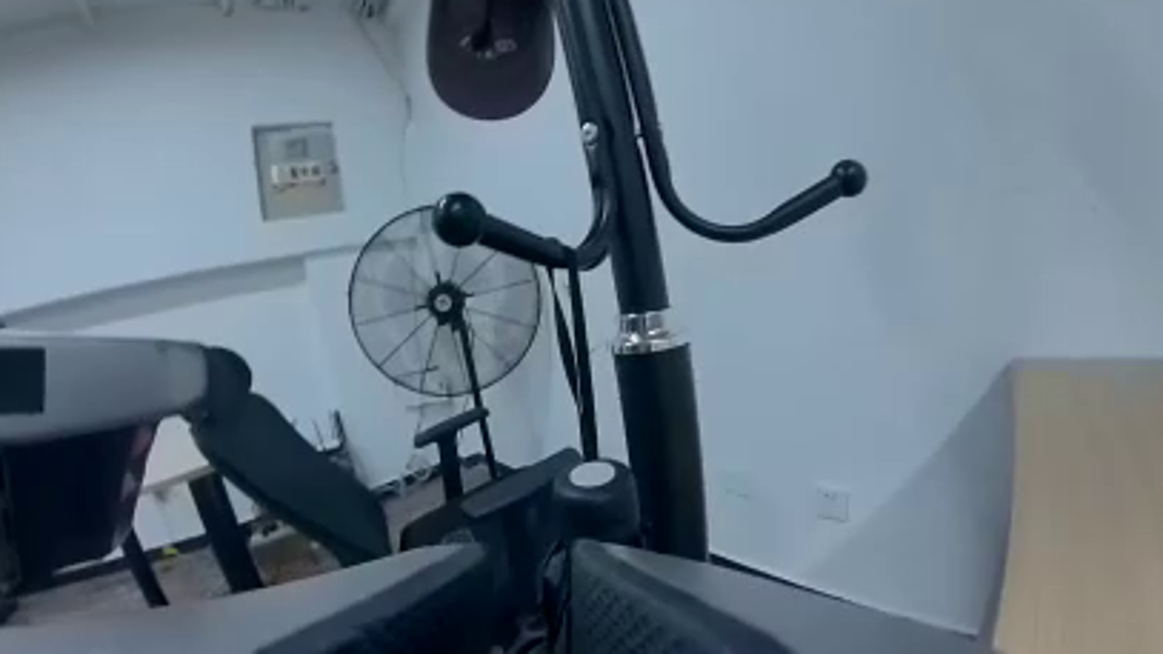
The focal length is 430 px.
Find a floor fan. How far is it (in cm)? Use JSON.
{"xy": [441, 318], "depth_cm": 180.2}
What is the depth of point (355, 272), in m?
1.78
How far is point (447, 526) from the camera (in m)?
1.21
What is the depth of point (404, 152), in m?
2.60
